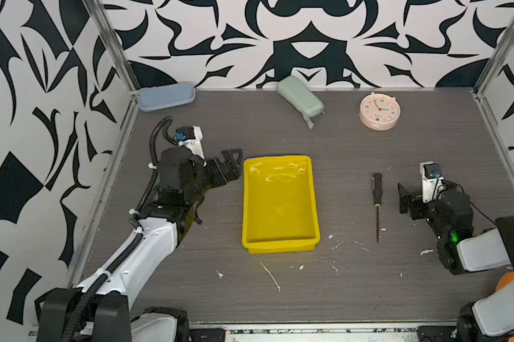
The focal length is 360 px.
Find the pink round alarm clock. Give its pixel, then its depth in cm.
(379, 111), 114.2 cm
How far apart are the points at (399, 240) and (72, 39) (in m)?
0.98
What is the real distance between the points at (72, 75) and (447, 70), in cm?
112.7
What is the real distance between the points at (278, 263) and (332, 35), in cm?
67.8
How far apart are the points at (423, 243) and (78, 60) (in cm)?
101.2
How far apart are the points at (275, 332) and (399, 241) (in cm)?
36.2
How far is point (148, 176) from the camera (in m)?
0.66
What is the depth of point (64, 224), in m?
0.91
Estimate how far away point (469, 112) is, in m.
1.21
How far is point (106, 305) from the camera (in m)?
0.42
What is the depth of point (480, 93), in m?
1.27
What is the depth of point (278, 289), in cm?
83.5
